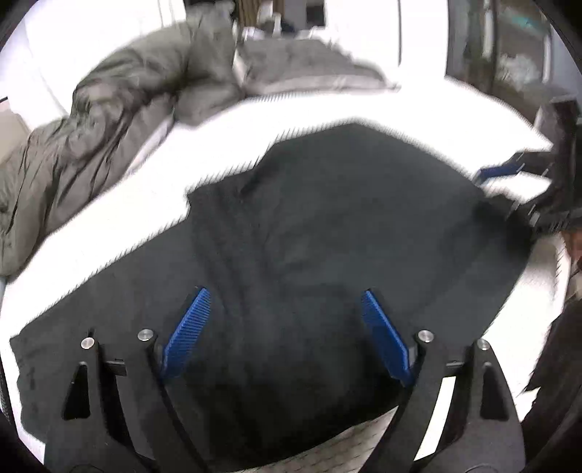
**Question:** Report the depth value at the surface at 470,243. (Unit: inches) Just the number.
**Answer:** 6.2

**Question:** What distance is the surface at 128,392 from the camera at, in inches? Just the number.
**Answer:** 1.6

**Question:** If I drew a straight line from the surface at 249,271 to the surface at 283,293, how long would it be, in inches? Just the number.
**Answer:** 1.3

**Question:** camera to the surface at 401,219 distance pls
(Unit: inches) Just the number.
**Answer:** 7.4

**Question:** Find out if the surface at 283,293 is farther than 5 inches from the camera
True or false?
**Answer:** True.

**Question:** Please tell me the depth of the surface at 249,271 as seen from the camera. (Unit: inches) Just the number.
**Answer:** 6.9

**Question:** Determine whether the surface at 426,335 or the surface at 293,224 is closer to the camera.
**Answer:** surface at 426,335

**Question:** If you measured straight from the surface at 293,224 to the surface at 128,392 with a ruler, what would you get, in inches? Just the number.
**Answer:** 6.9

